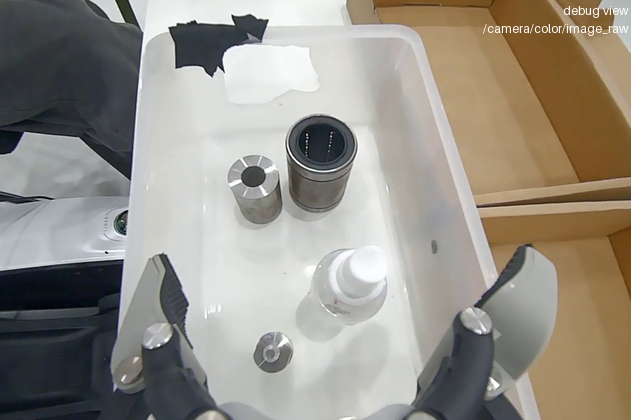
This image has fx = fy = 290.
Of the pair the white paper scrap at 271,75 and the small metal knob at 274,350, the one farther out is the white paper scrap.
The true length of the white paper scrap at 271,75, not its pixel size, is 2.8 in.
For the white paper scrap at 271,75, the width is 1.7 in.
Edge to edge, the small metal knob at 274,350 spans 0.9 in.
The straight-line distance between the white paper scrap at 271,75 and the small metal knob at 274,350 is 8.3 in.
